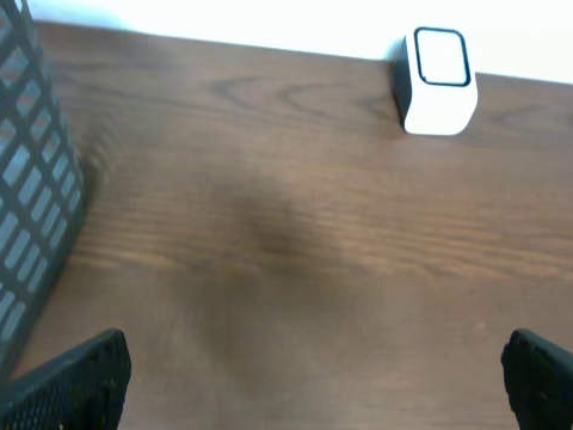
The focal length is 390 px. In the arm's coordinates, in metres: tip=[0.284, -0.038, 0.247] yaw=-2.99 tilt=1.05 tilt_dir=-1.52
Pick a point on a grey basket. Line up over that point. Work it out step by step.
Grey basket: at (4, 171)
Where the gripper would land: below the picture
Error right in the picture ≈ -0.167 m
Error up in the picture ≈ 0.121 m
Picture right, in the arm's axes = (cos(yaw), sin(yaw)) = (cos(-2.99), sin(-2.99)) = (-0.989, -0.151)
Picture up, in the arm's axes = (-sin(yaw), cos(yaw)) = (0.151, -0.989)
Move = error right * picture right + error up * picture up = -0.167 * (-0.989, -0.151) + 0.121 * (0.151, -0.989) = (0.183, -0.094) m
Goal = tip + move = (0.284, -0.038) + (0.183, -0.094) = (0.467, -0.132) m
Distance to move = sqrt(0.183^2 + (-0.094)^2) = 0.206 m
Lined up already (within 0.02 m)? 0.206 >= 0.02, so no
